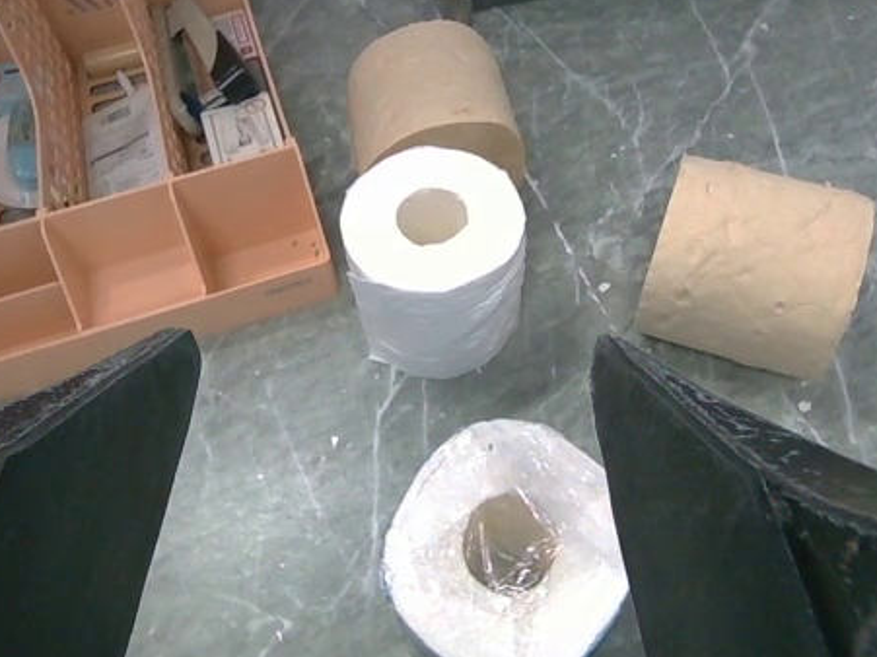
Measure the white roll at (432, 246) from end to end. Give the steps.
Physical size ≈ 14.2 cm
Edges: (432, 148), (432, 378)
Size in the image = 378 − 148 = 230 px
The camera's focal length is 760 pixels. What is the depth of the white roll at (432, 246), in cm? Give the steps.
Distance from the camera = focal length × physical size ÷ size in the image = 760 × 14.2 ÷ 230 = 46.9 cm
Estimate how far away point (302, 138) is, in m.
0.616
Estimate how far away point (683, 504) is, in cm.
9.4
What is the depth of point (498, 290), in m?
0.428
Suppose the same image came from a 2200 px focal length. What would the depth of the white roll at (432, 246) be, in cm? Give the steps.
Distance from the camera = focal length × physical size ÷ size in the image = 2200 × 14.2 ÷ 230 = 135.8 cm
